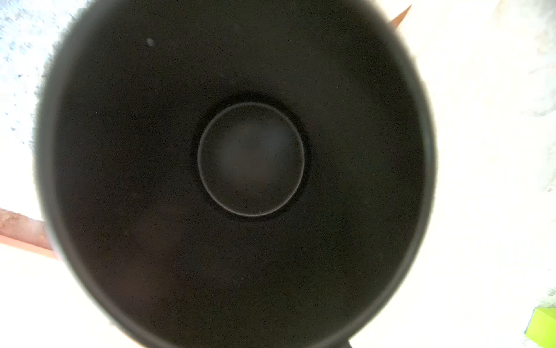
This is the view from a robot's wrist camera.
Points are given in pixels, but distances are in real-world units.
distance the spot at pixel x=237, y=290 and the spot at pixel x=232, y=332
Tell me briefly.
About 1.6 cm, straight-line.
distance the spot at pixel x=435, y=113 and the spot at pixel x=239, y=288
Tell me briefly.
About 17.6 cm, straight-line.
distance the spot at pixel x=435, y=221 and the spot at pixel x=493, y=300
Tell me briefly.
About 10.5 cm, straight-line.
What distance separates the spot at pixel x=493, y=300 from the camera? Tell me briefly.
Around 18.4 cm.
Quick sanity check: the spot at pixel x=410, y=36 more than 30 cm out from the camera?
No.
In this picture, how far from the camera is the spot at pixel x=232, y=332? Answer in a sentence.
I'd say 5.6 cm.
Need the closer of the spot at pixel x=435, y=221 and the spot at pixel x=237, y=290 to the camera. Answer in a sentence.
The nearer one is the spot at pixel x=237, y=290.
